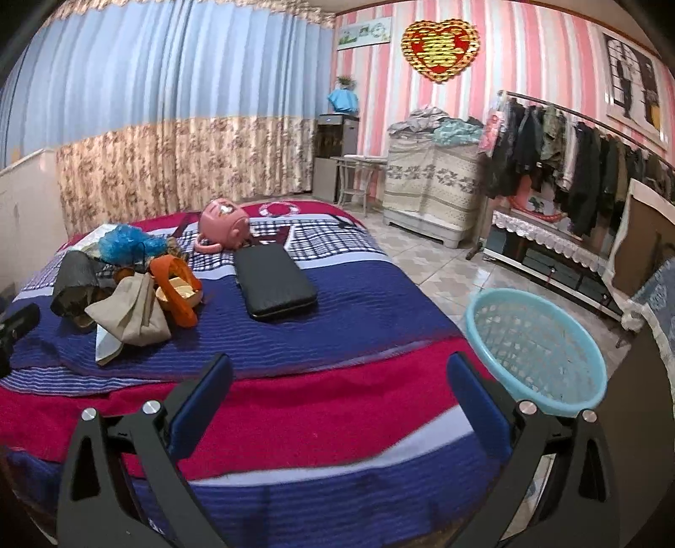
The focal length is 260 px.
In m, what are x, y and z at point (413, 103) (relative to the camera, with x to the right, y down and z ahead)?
(0.753, -1.753, 2.128)

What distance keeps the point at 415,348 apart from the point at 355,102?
119.82 inches

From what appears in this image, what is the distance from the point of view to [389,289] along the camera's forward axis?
34.0 cm

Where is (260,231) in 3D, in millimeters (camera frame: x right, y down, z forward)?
(-147, -85, 468)

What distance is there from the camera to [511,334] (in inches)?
15.51

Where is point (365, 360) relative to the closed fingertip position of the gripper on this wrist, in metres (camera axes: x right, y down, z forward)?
(0.023, 0.040, 0.099)

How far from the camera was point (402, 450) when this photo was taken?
0.526 feet

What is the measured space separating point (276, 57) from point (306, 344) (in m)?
3.088

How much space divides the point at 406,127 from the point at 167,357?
216.9 centimetres

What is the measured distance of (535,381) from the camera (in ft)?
1.160

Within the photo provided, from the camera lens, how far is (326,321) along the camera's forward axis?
0.913 feet

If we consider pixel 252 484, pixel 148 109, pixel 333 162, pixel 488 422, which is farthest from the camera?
pixel 333 162

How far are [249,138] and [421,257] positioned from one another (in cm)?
209.8

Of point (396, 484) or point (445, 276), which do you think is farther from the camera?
point (445, 276)

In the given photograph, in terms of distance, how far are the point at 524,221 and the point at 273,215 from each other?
6.055 ft

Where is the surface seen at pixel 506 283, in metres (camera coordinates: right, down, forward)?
(1.150, 0.047, 1.518)

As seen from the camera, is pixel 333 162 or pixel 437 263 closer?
pixel 437 263

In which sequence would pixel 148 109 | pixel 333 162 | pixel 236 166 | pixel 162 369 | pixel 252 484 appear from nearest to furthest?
pixel 252 484 → pixel 162 369 → pixel 148 109 → pixel 236 166 → pixel 333 162

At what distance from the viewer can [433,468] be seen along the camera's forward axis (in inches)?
5.65

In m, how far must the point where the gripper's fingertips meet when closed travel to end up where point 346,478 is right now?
0.099

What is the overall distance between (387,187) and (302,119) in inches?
56.42

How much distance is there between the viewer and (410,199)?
2037mm

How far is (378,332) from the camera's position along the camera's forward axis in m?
0.265

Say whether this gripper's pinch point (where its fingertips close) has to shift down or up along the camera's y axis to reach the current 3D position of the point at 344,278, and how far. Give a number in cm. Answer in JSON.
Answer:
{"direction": "up", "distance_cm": 3.4}

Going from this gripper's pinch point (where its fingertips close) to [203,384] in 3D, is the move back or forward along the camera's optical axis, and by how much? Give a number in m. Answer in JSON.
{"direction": "back", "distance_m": 0.051}

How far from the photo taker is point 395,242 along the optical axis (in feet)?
6.383

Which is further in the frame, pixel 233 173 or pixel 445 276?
pixel 233 173
